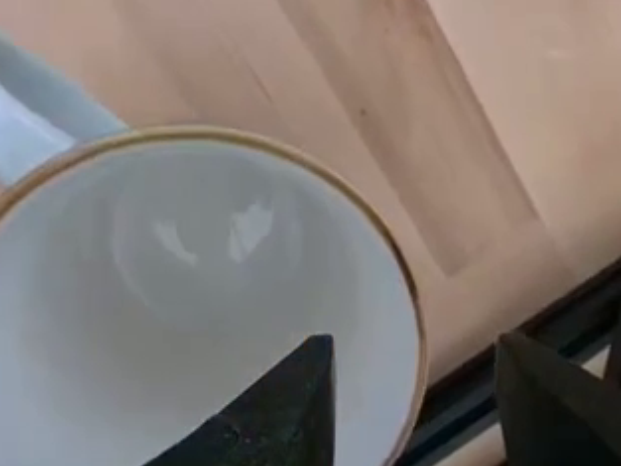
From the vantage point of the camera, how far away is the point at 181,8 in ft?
0.73

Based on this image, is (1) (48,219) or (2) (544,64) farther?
(2) (544,64)

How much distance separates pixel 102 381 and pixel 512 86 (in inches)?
7.17

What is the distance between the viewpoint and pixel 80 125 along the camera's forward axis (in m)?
0.14

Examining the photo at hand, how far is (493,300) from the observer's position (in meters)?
0.27

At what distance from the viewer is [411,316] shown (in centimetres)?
12.6

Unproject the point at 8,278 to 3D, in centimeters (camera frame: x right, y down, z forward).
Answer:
(-5.6, 0.9, 12.5)

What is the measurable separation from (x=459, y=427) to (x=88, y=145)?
7.66 inches

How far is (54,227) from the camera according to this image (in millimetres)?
132

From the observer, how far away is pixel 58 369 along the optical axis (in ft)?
0.46

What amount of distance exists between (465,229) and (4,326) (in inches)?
6.96

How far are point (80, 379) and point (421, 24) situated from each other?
16.8 centimetres

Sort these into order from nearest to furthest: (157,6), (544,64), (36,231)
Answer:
(36,231) < (157,6) < (544,64)

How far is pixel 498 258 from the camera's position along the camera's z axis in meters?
0.26

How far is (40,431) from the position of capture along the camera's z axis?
0.438ft

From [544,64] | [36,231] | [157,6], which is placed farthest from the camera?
[544,64]

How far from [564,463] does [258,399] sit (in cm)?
3.8

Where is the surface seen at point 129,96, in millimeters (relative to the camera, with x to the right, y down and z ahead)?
(-61, -47, 228)

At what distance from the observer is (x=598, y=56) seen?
24.6cm

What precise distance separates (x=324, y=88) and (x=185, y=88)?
0.160ft

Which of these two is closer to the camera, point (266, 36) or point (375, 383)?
point (375, 383)

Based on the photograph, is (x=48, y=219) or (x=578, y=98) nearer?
(x=48, y=219)

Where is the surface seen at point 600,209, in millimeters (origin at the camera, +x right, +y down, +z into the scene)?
(121, -10, 262)
